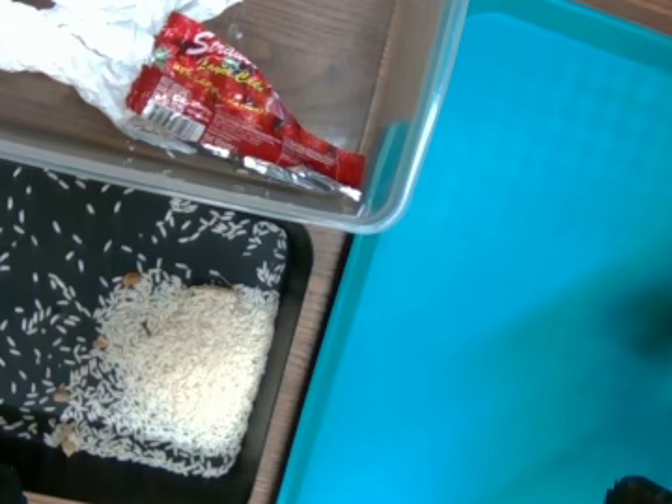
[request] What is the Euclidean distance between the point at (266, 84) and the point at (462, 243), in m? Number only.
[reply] 0.151
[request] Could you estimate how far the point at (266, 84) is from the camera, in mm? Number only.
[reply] 334
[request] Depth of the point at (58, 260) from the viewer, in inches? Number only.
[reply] 13.6
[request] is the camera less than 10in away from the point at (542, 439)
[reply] nope
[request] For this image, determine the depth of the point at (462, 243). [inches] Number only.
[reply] 14.9
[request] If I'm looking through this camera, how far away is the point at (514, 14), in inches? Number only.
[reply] 14.4
